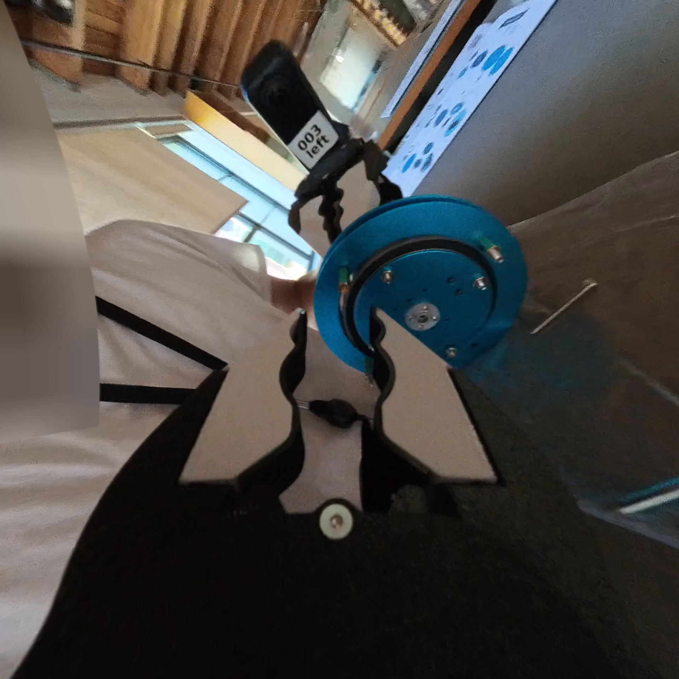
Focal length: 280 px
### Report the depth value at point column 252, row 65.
20.7 cm.

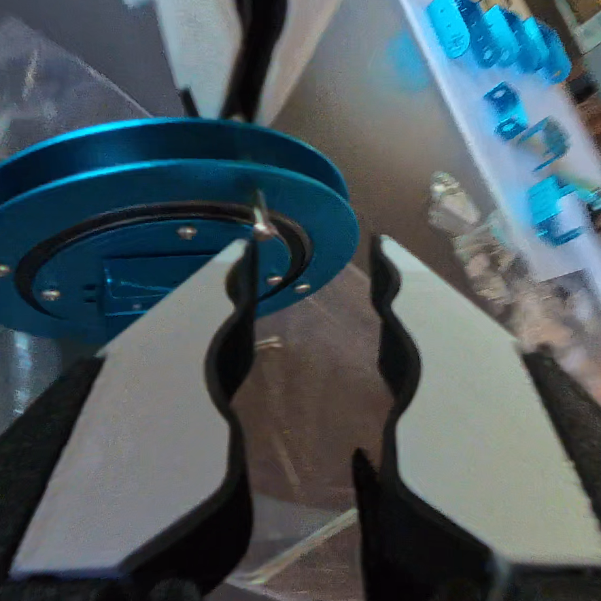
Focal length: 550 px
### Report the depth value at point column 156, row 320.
10.3 cm.

